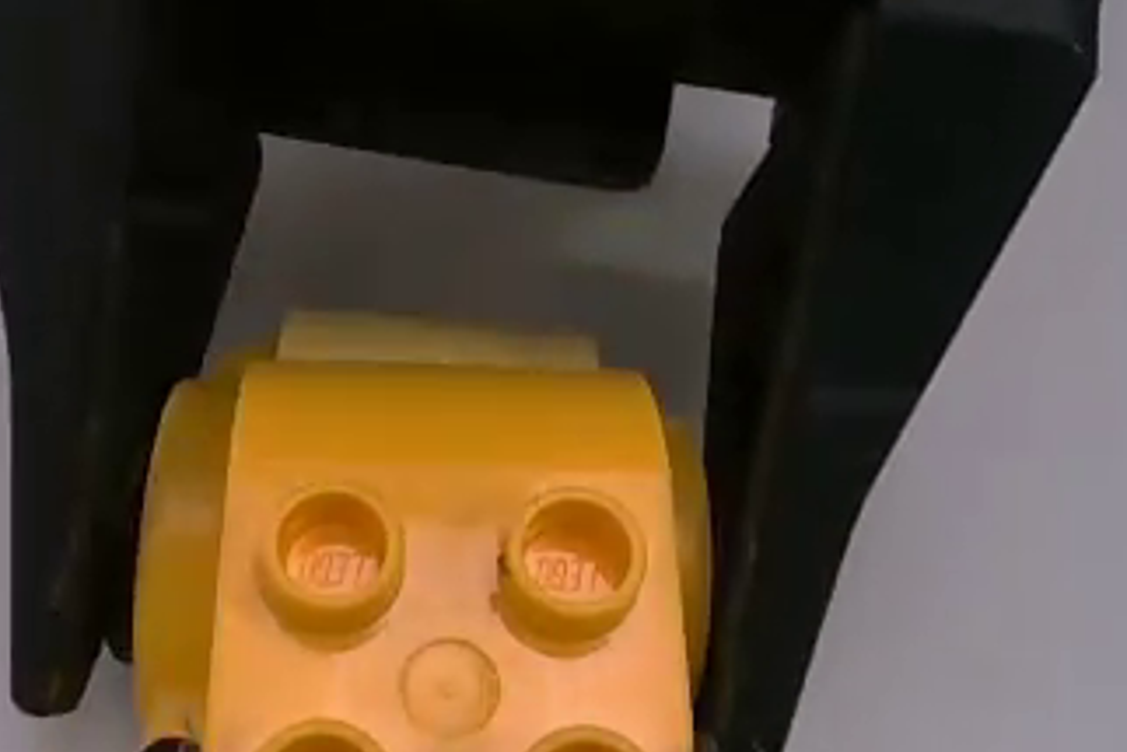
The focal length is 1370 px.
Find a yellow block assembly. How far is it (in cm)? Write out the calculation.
Pixel: (421, 575)
Opposite edges: (201, 738), (691, 734)
Size in pixels = √((691 − 201)² + (738 − 734)²) = 490 px
Actual size ≈ 3.2 cm
Depth = focal length × actual size / size in pixels = 1370 × 3.2 / 490 = 8.9 cm
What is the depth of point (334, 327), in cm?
11.6
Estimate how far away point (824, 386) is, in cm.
11.8
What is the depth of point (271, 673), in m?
0.089
